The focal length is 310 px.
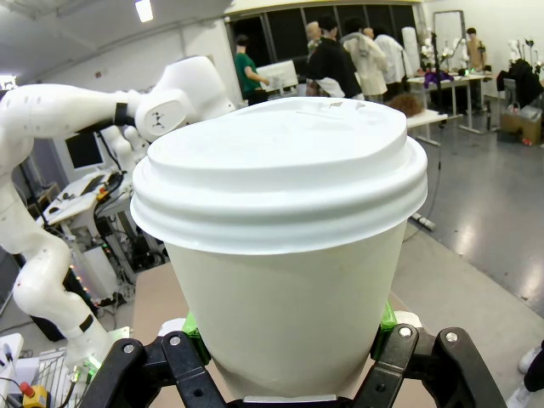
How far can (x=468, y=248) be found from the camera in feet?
6.179

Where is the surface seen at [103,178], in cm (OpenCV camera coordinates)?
(-150.5, -28.3, 246.7)

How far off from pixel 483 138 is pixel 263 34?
4829 millimetres

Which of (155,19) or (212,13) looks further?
(212,13)

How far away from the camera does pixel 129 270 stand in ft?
6.926

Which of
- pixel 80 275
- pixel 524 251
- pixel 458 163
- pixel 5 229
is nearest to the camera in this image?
pixel 5 229

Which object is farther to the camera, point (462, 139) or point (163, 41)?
point (163, 41)

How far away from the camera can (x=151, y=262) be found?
2.174m

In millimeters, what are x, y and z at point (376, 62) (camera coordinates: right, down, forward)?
(1131, -1616, 2981)

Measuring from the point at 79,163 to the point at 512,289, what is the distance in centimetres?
382.5

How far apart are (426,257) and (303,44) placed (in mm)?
5946

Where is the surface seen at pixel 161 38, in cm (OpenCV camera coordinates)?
(-225.6, -348.7, 532.0)

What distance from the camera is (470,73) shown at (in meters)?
3.998

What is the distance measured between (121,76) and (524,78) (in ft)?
22.634

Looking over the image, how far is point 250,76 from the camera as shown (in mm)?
4000

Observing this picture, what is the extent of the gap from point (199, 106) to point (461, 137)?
4.456m

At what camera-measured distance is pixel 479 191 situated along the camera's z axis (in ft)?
8.146

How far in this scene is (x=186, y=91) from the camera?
1.607 ft

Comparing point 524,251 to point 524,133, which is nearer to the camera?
point 524,251

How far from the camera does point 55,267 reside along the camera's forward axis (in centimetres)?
60.2

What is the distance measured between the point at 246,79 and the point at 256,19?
282.3 cm

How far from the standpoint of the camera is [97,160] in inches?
105.30

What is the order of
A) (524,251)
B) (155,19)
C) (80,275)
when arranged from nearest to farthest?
1. (524,251)
2. (80,275)
3. (155,19)
